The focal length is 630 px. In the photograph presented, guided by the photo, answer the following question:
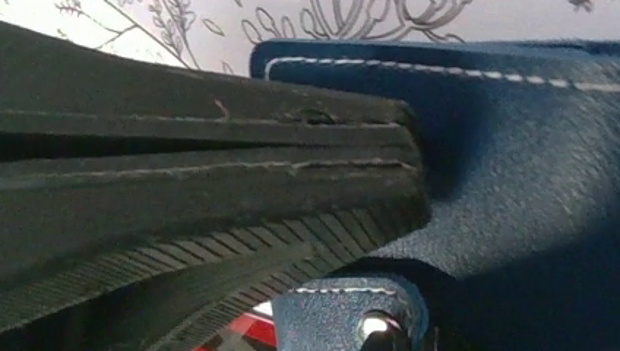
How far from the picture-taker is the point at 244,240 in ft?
0.234

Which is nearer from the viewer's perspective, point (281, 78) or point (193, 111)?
point (193, 111)

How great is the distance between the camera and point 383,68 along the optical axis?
0.086 m

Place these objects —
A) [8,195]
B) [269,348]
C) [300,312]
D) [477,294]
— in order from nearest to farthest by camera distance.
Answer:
[8,195] < [477,294] < [300,312] < [269,348]

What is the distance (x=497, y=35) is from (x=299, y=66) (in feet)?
0.098

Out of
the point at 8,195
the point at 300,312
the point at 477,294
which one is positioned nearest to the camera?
the point at 8,195

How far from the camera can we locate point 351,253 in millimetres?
82

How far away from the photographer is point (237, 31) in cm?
12.6

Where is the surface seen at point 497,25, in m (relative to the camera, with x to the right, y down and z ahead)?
(0.026, -0.021, 0.084)

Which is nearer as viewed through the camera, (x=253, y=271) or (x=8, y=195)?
(x=8, y=195)

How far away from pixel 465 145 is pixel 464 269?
0.018 m

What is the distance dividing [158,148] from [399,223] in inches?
1.16

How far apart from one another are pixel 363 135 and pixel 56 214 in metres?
0.033

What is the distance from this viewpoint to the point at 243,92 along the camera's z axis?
7.3cm

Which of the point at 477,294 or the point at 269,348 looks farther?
the point at 269,348

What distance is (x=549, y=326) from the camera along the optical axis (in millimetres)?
79

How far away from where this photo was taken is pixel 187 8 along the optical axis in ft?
0.447

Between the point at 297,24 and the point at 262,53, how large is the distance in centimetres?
1.6

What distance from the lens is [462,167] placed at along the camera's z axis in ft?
0.267

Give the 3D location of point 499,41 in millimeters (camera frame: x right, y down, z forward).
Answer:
(27, -19, 84)

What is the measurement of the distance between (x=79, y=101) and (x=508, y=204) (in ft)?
0.168

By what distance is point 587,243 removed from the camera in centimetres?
7.2

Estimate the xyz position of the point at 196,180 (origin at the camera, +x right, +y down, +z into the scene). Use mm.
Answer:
(-12, 0, 69)
